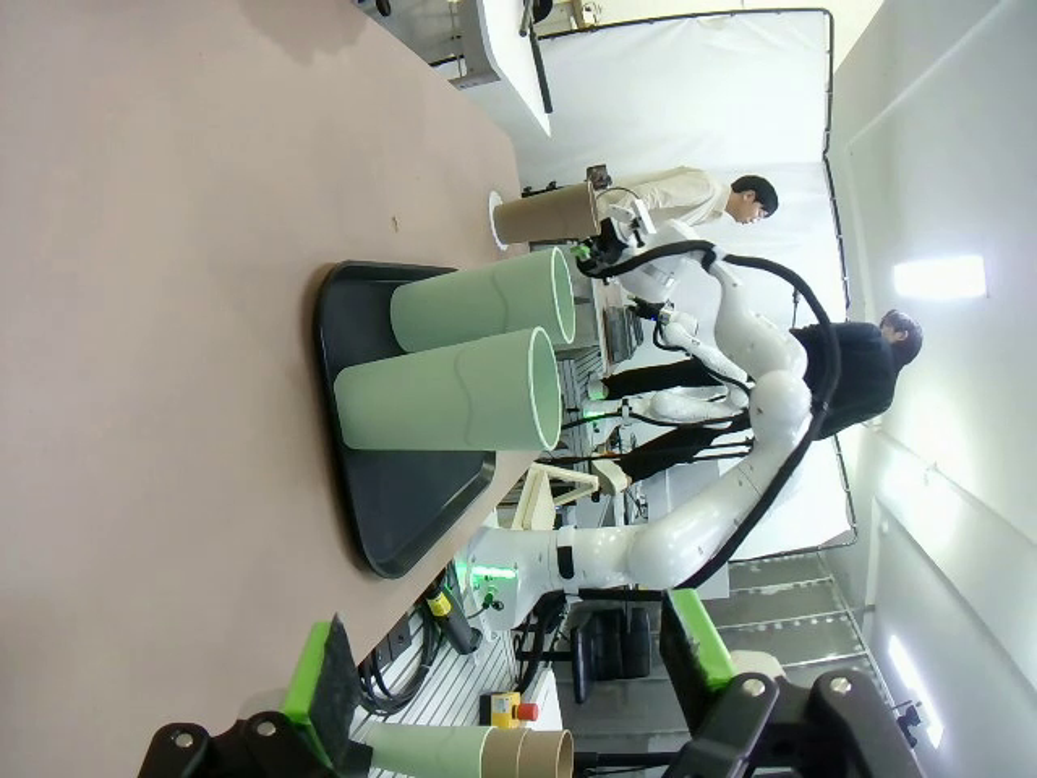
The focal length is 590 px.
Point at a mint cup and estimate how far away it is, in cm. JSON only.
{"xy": [488, 393], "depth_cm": 36.6}
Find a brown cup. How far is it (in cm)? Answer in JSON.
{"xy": [545, 757], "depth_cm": 55.8}
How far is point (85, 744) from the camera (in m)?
0.173
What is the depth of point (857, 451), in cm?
396.7
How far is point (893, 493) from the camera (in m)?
3.402
